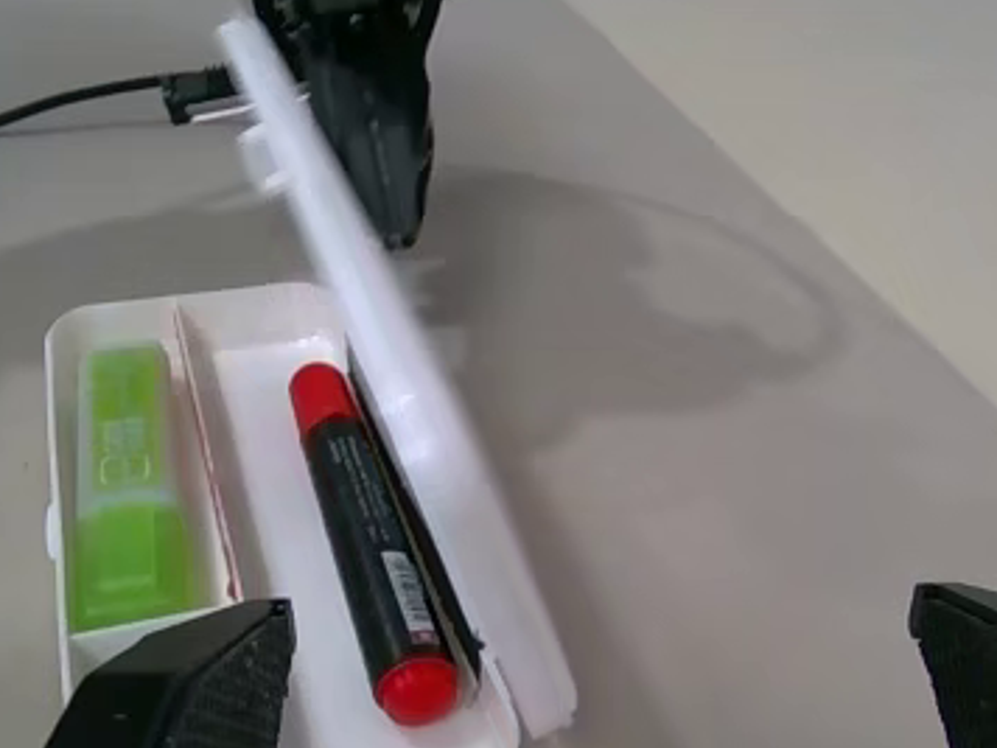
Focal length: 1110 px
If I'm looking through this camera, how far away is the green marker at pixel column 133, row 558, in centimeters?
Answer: 24.1 cm
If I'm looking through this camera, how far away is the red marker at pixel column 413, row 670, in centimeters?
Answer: 22.1 cm
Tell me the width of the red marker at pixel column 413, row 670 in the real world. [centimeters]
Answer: 1.8 cm
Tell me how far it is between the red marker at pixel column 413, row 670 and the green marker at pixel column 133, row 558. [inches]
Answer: 2.7 in
